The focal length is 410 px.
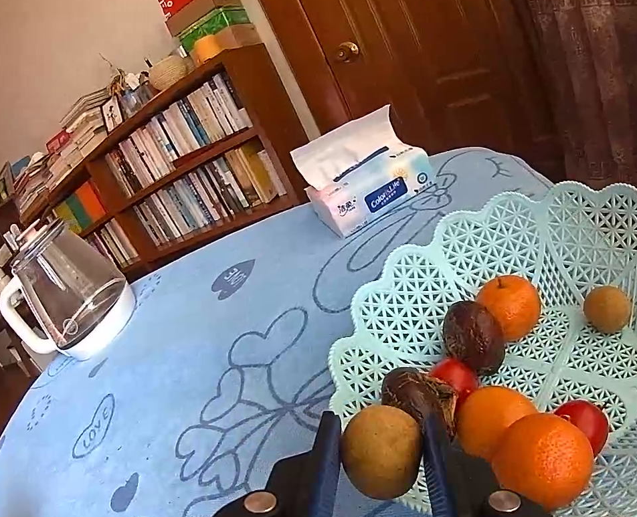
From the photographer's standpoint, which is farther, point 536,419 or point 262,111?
point 262,111

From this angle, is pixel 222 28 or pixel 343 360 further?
pixel 222 28

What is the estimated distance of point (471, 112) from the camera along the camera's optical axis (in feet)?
3.912

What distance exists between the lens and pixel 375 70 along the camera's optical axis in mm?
1234

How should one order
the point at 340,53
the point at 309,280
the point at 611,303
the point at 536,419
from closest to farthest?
the point at 536,419
the point at 611,303
the point at 309,280
the point at 340,53

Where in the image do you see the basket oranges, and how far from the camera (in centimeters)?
[544, 459], 10.7 centimeters

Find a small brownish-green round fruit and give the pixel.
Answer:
(381, 451)

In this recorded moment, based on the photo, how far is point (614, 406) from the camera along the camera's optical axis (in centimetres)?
15.0

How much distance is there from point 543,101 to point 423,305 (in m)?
1.161

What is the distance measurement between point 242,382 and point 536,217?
24.7 centimetres

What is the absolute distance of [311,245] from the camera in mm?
464

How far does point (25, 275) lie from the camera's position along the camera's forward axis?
19.36 inches

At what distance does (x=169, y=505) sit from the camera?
0.766 ft

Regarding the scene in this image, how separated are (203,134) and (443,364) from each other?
4.428 ft

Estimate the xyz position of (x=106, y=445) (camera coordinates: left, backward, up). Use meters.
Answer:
(0.213, -0.330, -0.168)

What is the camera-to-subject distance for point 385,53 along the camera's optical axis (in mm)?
1192

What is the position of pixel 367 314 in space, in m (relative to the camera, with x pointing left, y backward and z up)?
(-0.028, -0.232, -0.032)

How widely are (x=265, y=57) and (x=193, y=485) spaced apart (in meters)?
1.330

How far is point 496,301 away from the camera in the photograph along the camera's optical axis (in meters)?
0.207
